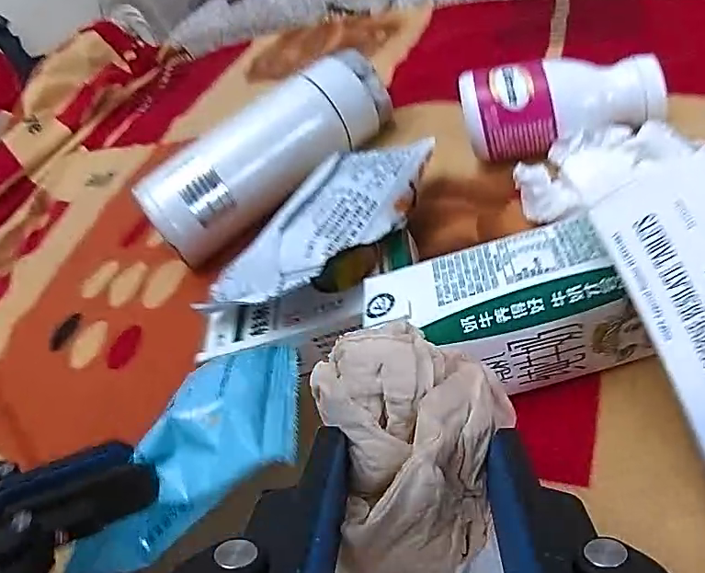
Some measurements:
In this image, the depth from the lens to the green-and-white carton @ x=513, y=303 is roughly 17.1 cm.
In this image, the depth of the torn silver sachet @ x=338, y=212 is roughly 23.7 cm.
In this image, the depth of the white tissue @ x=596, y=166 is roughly 14.9 cm.
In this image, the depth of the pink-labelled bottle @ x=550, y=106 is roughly 26.1 cm.
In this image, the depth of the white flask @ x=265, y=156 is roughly 32.6 cm.
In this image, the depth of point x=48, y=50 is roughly 143.6 cm.
